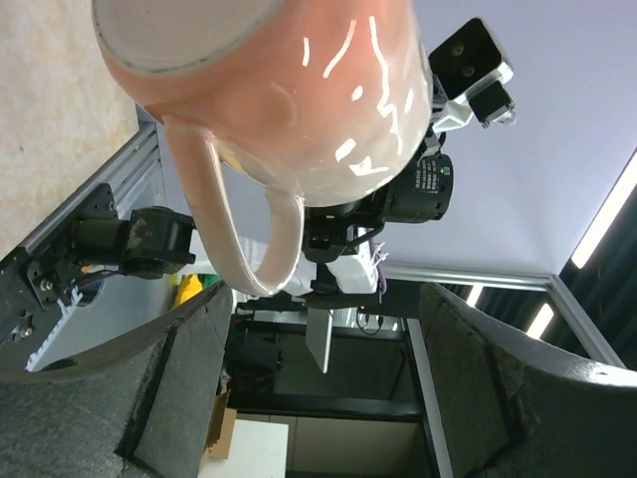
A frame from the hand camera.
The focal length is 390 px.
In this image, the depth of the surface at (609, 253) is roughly 2331 mm.
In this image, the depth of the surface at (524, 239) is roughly 886 mm.
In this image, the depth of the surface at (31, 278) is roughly 419 mm.
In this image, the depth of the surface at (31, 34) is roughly 401 mm.
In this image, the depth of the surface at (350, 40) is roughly 88 mm.
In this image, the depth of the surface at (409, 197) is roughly 307 mm.
